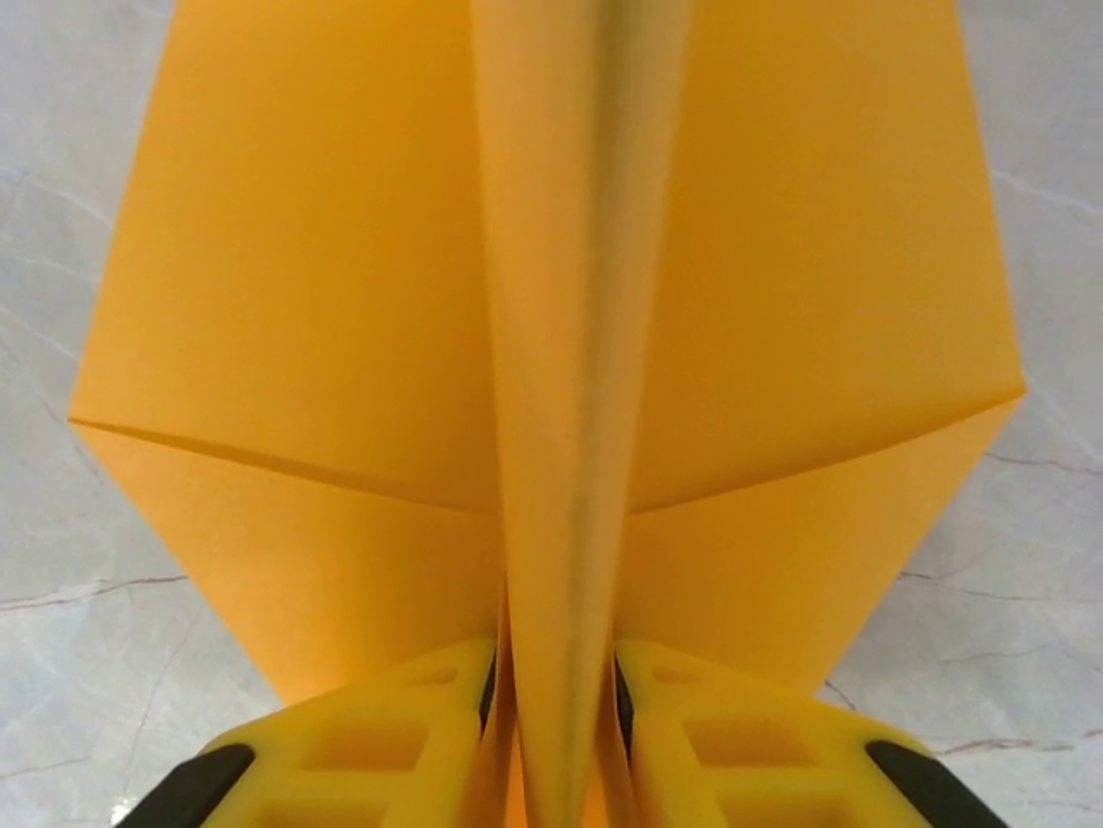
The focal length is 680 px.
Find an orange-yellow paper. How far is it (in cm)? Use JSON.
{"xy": [667, 271], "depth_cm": 7.4}
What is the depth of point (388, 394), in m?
0.080
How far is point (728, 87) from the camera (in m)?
0.070
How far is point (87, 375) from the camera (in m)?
0.083
